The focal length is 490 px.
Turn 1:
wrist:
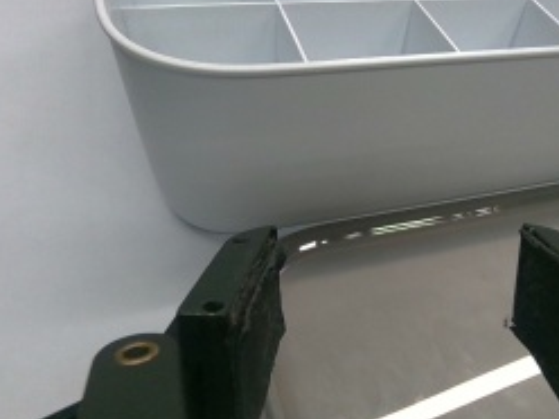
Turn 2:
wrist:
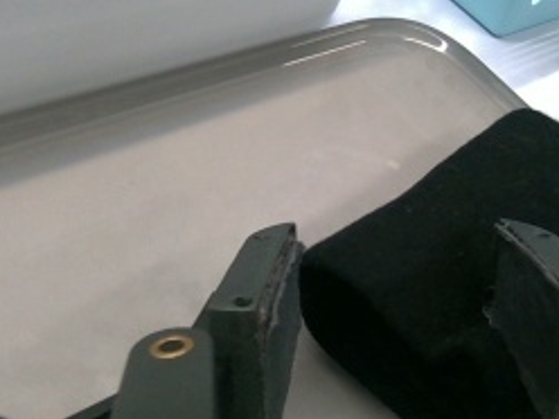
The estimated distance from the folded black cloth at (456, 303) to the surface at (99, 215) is 10.0 cm.
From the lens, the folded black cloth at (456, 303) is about 9.0 cm away.
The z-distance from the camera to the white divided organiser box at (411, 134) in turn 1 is 16.4 cm.
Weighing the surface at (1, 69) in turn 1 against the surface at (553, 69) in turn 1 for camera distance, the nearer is the surface at (553, 69) in turn 1.
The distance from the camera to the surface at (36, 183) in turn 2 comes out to 14.8 cm.
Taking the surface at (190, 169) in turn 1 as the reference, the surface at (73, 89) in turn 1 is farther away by 8.7 cm.
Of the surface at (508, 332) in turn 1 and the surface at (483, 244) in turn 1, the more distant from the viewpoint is the surface at (483, 244) in turn 1.
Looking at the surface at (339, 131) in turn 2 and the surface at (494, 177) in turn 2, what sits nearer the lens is the surface at (494, 177) in turn 2.
